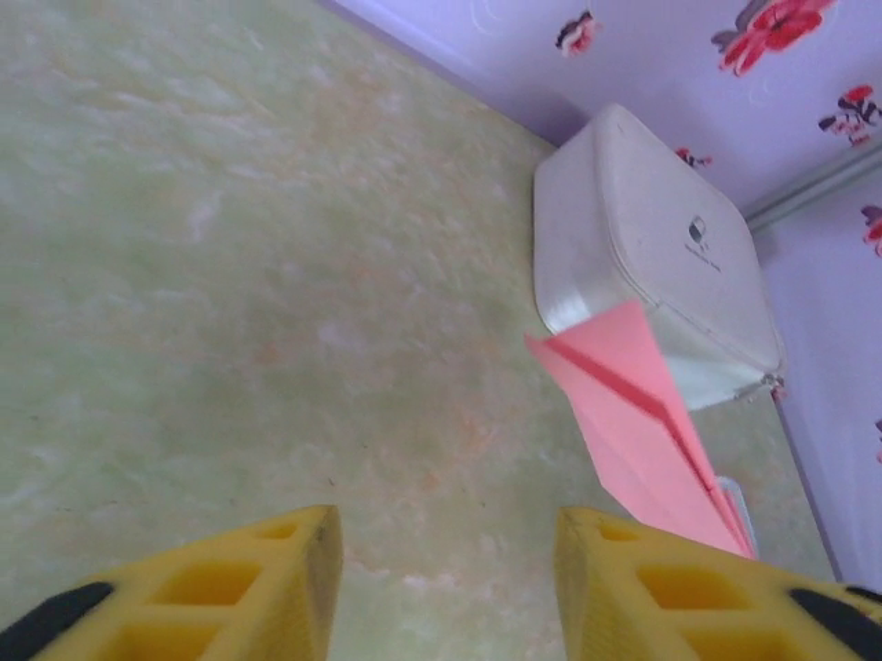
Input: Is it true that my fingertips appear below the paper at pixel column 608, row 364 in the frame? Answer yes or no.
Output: Yes.
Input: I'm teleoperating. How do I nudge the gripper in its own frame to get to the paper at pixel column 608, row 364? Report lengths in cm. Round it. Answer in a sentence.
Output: Measured from the fingertips in the gripper frame, the paper at pixel column 608, row 364 lies 8 cm to the right, 8 cm down and 17 cm forward.
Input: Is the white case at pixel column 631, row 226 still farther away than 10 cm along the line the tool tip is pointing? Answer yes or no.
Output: Yes
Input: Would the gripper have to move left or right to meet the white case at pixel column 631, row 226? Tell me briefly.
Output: Looks like right.
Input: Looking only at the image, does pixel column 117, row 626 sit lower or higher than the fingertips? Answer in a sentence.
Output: In the image, pixel column 117, row 626 appears lower than the fingertips.
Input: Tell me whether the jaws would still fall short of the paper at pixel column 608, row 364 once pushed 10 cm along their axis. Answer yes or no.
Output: Yes
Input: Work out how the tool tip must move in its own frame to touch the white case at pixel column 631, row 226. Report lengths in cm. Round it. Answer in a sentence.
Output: Using the gripper's own axes, the move from the fingertips to the white case at pixel column 631, row 226 is 14 cm to the right, 7 cm down and 35 cm forward.
